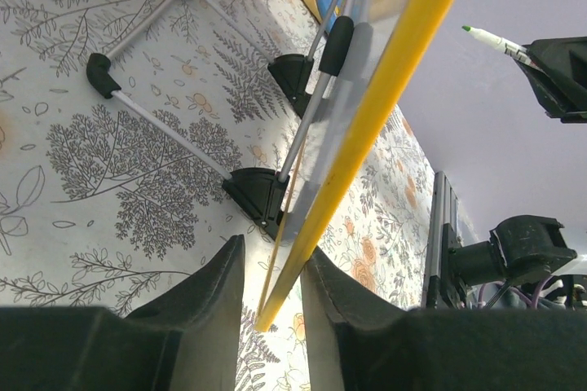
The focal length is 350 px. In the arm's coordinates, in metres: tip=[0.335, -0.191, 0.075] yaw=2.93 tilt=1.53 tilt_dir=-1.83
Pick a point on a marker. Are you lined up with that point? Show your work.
Marker: at (504, 45)
Going straight down, the gripper lands at: (181, 286)
Gap right in the image ≈ 0.161 m
Gap up in the image ≈ 0.217 m
Image right, in the arm's axes = (cos(yaw), sin(yaw)) = (cos(2.93), sin(2.93)) = (-0.978, 0.210)
Image up, in the arm's axes = (-sin(yaw), cos(yaw)) = (-0.210, -0.978)
Move = gap right × image right + gap up × image up = 0.161 × (-0.978, 0.210) + 0.217 × (-0.210, -0.978) = (-0.203, -0.178) m
Goal = tip + move = (0.335, -0.191) + (-0.203, -0.178) = (0.132, -0.369) m
Distance to move = √((-0.203)² + (-0.178)²) = 0.270 m
Lined up (within 0.02 m)? 0.270 ≥ 0.02, so no
